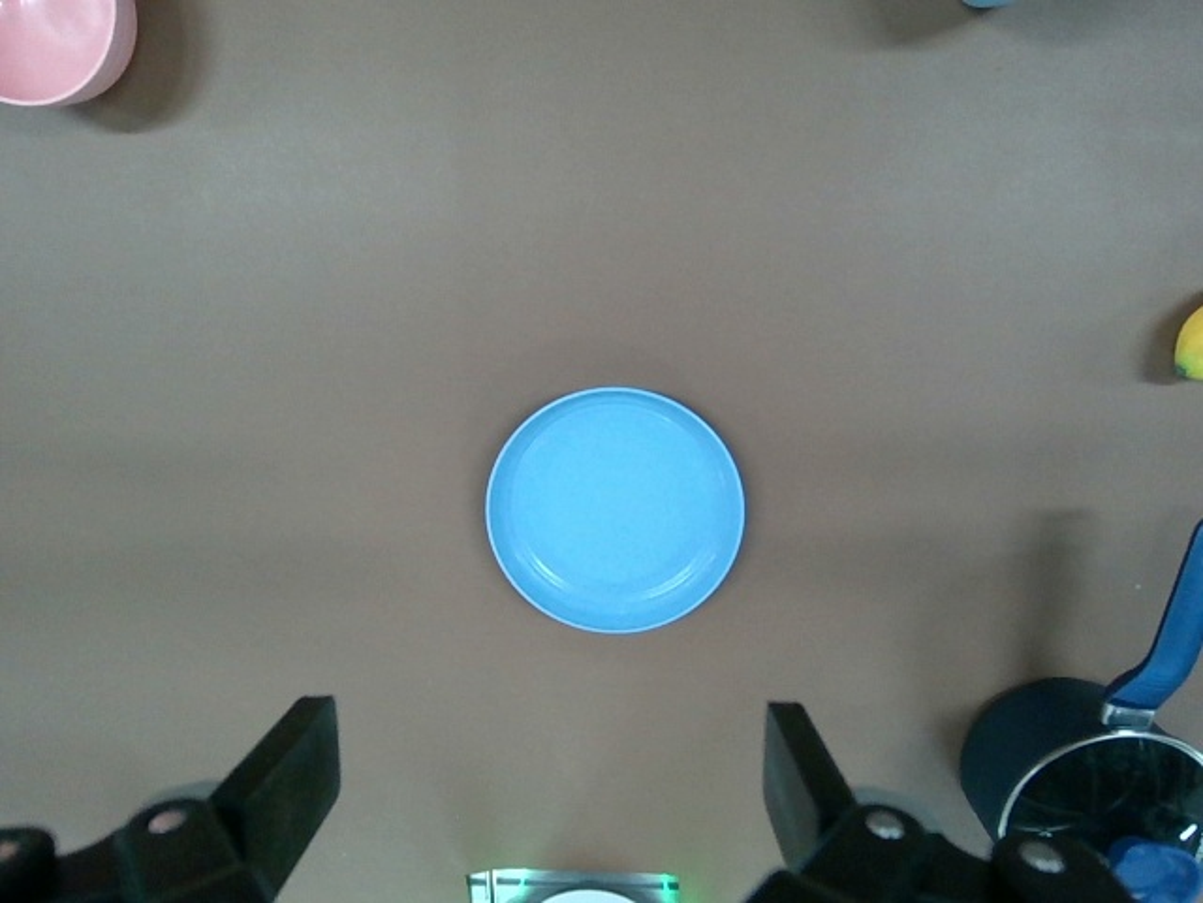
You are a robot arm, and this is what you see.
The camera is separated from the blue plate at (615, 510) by 58.2 cm.
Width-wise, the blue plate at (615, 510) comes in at 20.4 cm.
